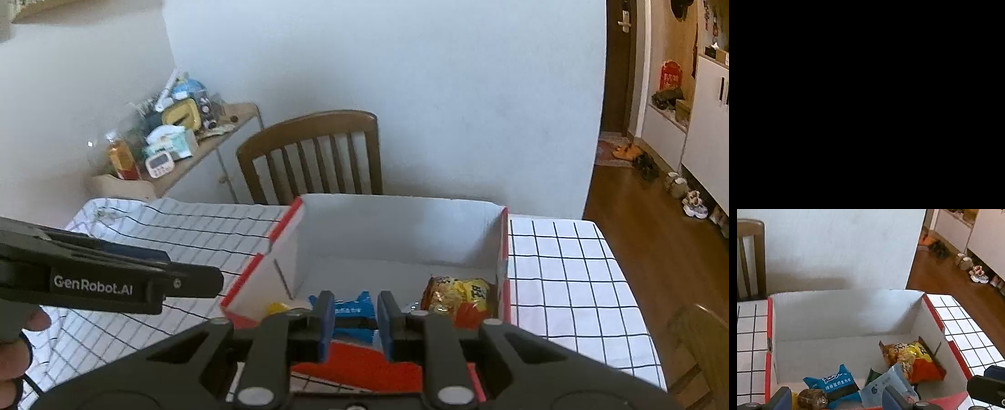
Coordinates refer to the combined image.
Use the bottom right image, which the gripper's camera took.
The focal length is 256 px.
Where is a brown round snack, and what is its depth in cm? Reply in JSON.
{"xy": [812, 399], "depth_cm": 33.8}
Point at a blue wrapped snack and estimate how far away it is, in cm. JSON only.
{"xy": [831, 382], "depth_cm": 37.2}
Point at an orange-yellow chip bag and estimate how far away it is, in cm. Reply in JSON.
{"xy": [911, 358], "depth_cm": 40.6}
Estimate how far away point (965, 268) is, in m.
2.287
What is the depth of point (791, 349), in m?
0.465
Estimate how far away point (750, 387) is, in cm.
40.1
